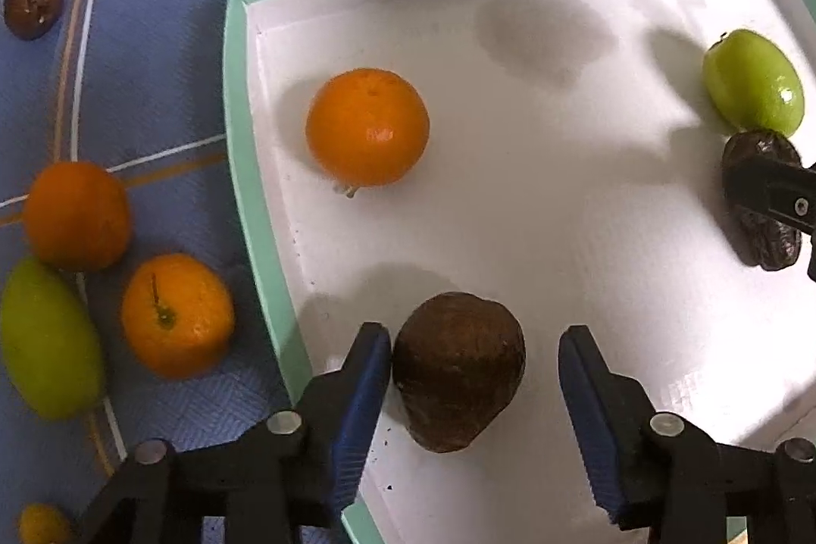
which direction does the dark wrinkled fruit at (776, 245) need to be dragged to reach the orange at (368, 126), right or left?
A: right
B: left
B
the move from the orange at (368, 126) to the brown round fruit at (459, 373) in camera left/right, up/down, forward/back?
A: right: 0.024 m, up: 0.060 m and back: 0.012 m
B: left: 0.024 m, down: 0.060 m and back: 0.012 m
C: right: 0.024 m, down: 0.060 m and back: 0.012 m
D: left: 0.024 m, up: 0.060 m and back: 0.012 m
C
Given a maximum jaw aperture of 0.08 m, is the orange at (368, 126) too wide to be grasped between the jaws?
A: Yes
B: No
B
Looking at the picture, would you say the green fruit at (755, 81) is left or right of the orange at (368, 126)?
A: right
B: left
A
